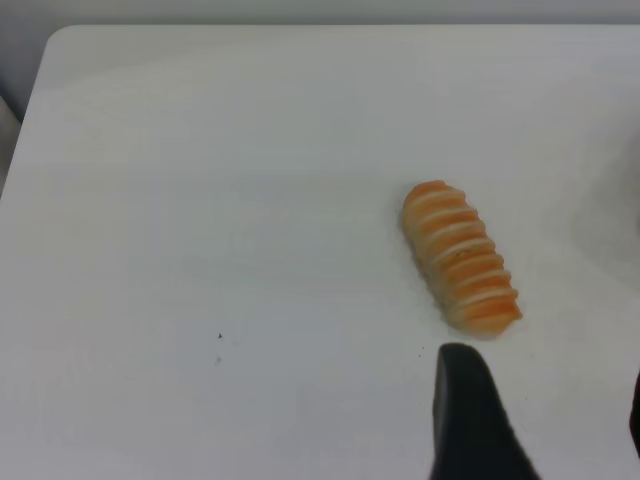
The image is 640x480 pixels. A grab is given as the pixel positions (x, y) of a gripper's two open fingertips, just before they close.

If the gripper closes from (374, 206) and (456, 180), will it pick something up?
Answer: No

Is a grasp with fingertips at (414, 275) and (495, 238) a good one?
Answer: Yes

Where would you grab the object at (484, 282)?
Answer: [[412, 273], [499, 249]]

